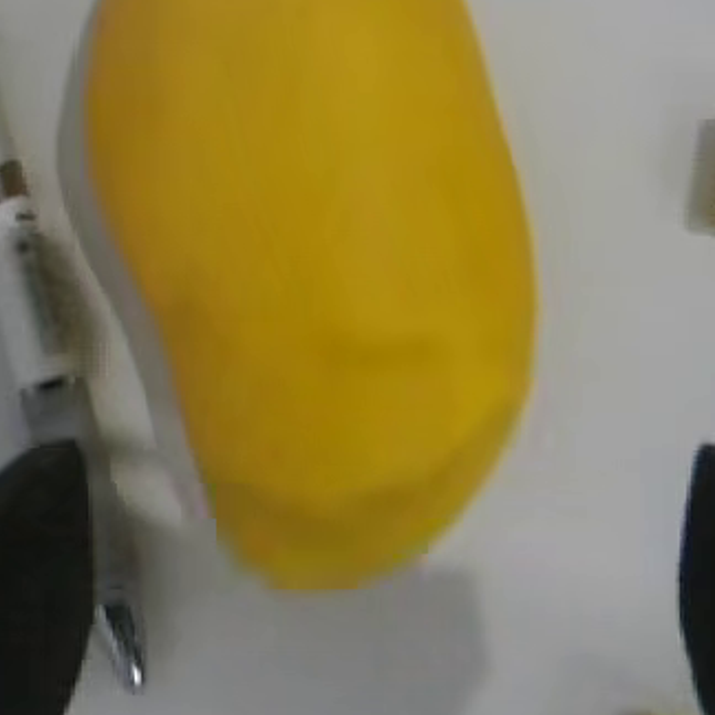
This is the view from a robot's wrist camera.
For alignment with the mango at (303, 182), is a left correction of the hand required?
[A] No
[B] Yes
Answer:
B
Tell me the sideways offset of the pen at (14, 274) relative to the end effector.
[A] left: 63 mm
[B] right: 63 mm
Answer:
A
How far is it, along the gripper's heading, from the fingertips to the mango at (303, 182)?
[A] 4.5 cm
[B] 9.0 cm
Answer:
A
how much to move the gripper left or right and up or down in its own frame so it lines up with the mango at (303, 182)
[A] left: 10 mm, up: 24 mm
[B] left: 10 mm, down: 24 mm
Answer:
A
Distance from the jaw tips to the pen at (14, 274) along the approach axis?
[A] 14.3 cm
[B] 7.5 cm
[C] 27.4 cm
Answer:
B
